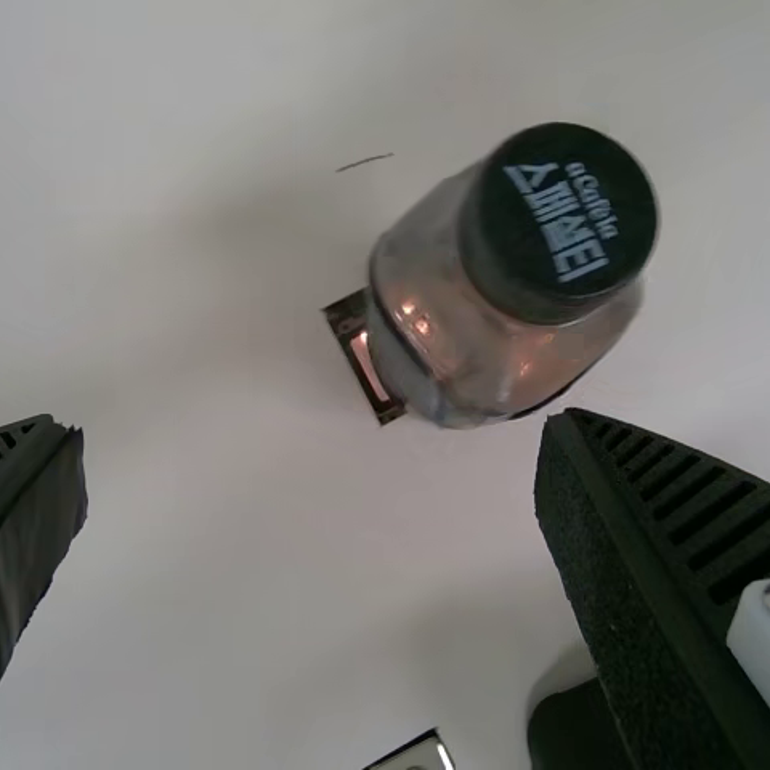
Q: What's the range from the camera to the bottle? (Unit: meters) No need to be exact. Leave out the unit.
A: 0.13
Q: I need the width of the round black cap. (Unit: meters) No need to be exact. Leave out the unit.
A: 0.04
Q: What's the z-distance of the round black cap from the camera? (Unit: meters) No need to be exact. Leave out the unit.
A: 0.13
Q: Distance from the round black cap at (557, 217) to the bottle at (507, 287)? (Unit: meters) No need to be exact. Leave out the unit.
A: 0.02
